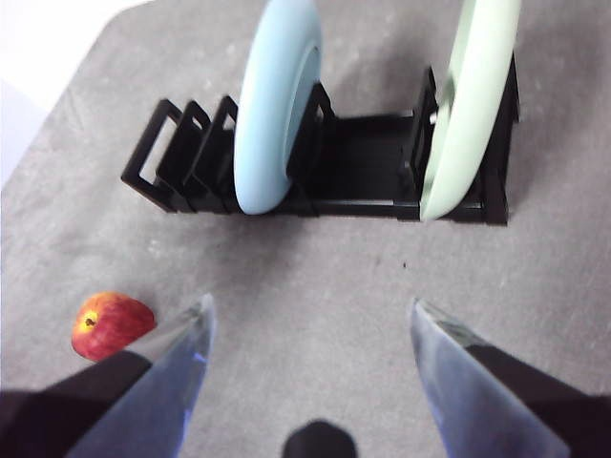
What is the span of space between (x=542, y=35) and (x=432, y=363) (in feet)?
1.39

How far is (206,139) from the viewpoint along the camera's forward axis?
0.45 metres

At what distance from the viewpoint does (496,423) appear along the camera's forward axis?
0.09 meters

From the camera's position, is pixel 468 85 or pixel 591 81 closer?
pixel 468 85

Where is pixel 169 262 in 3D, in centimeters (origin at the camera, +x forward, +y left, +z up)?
(50.0, 16.7, -4.1)

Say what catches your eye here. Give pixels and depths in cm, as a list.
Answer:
- rack [353,162]: 44.5 cm
- apple [111,323]: 41.0 cm

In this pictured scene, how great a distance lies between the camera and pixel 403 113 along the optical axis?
426 mm

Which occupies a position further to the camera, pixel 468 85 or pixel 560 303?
pixel 560 303

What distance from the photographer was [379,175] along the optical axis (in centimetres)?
42.3

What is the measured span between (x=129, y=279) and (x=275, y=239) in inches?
7.87

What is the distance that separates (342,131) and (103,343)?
318 millimetres

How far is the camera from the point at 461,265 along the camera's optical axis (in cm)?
35.0

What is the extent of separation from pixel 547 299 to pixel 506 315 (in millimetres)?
30

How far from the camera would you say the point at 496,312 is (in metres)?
0.32

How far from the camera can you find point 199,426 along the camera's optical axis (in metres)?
0.39

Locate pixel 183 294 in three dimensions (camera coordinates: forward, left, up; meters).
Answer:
(0.468, 0.140, -0.072)

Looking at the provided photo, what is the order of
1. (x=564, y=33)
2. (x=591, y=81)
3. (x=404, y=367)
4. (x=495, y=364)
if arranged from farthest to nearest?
1. (x=564, y=33)
2. (x=591, y=81)
3. (x=404, y=367)
4. (x=495, y=364)

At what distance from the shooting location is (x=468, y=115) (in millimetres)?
231
